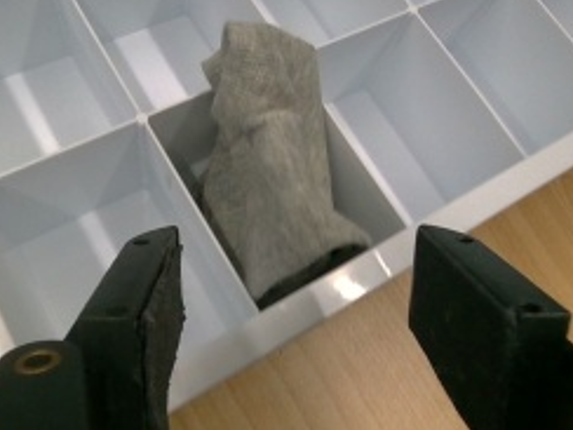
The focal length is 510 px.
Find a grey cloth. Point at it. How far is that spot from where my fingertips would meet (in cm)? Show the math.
Where the fingertips would meet: pixel (295, 257), depth ≈ 11.2 cm
Grey cloth: pixel (287, 238), depth ≈ 15.0 cm
Ahead = object depth - fingertip depth = 15.0 - 11.2 = 3.8 cm
Right of the fingertips ≈ 0.1 cm
Down from the fingertips ≈ -0.3 cm
Straight-line distance = √(ahead² + right² + down²) = √(3.8² + 0.1² + (-0.3)²) = 3.8 cm
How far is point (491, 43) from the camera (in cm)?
24.8
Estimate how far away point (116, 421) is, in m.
0.070
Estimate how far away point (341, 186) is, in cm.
19.2
